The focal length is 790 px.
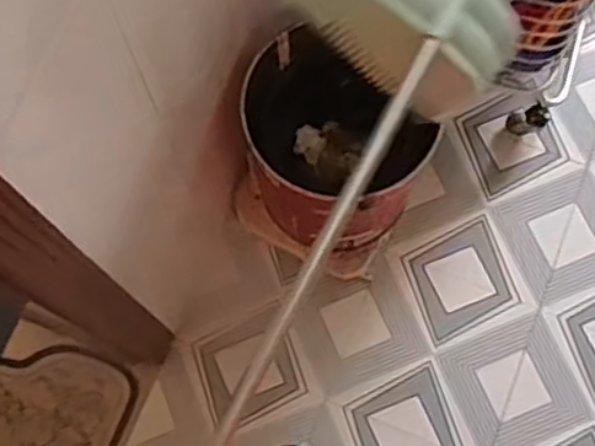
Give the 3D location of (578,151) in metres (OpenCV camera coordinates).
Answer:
(0.543, -0.137, 1.566)

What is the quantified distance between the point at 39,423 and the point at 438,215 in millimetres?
846

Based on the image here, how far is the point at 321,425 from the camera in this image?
4.615 ft

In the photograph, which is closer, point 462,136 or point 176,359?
point 176,359

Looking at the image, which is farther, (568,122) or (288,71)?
(568,122)

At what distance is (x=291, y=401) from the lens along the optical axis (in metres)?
1.415

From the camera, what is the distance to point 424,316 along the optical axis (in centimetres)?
148.3

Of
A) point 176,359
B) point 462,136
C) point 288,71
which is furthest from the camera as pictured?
point 462,136

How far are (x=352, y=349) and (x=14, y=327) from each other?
0.641m

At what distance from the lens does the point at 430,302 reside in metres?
1.492

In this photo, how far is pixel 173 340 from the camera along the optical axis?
1.458 m

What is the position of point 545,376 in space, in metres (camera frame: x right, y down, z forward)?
(0.450, 0.280, 1.452)

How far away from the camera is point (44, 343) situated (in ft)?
4.872

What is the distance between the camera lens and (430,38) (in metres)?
0.835

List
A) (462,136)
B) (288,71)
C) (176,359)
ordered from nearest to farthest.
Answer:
(288,71) < (176,359) < (462,136)

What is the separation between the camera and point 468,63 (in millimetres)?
876

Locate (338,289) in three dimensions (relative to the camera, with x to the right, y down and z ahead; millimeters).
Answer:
(76, 124, 1477)

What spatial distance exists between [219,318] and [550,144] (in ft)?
2.380

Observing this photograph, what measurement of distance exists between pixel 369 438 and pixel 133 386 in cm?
44.2

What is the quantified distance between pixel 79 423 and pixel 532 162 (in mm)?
996

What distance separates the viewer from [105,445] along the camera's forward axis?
141.9 centimetres

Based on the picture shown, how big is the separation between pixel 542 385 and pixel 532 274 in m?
0.205

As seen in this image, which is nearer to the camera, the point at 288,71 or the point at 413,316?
the point at 288,71
